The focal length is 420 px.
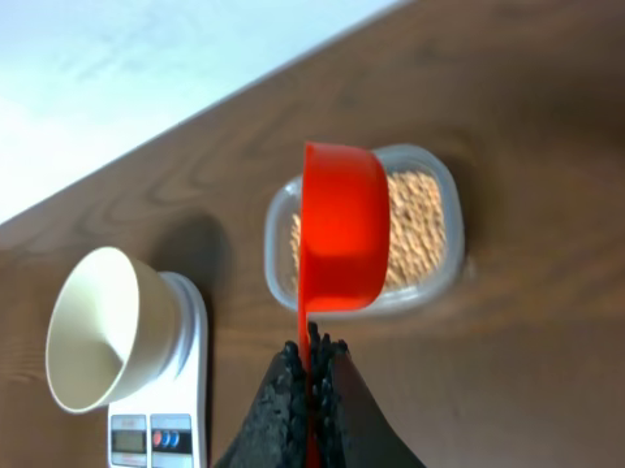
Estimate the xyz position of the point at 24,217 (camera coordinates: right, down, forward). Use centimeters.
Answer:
(-60.5, -3.4, 86.2)

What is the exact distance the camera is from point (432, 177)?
311mm

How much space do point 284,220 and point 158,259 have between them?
0.269 meters

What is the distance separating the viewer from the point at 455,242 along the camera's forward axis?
0.926 feet

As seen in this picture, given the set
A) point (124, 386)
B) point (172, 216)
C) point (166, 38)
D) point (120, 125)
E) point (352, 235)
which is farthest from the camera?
point (120, 125)

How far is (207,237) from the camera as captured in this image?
1.710 ft

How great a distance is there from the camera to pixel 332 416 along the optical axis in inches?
2.74

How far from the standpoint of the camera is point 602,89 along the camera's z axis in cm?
32.2

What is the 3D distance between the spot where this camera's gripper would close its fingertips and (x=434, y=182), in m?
0.252

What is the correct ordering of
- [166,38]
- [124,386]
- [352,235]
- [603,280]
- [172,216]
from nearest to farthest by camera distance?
[352,235] → [603,280] → [124,386] → [166,38] → [172,216]

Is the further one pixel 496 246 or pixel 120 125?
pixel 120 125

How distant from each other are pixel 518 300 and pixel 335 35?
357 mm

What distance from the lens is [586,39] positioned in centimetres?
33.9

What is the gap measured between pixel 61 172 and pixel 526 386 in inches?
30.43

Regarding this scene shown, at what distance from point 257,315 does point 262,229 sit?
0.096m

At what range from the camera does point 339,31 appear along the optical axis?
0.488 metres

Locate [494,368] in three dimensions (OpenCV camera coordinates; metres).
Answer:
(0.131, 0.097, 0.308)

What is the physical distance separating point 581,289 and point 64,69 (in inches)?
23.51

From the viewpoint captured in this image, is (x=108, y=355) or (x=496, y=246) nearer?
(x=496, y=246)

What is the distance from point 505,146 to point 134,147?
559 millimetres

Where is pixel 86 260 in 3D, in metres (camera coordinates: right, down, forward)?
(-0.254, 0.030, 0.466)

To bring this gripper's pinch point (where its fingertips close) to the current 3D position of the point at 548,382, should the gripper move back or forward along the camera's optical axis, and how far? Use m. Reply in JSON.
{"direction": "forward", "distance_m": 0.193}

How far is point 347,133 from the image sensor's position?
1.461 ft

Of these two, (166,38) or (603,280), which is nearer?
(603,280)

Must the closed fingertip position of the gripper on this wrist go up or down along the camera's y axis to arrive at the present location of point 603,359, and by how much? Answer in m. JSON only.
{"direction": "down", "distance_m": 0.046}

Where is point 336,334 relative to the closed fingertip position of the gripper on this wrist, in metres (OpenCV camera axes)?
(0.025, 0.057, 0.291)

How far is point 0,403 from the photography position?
69.7 cm
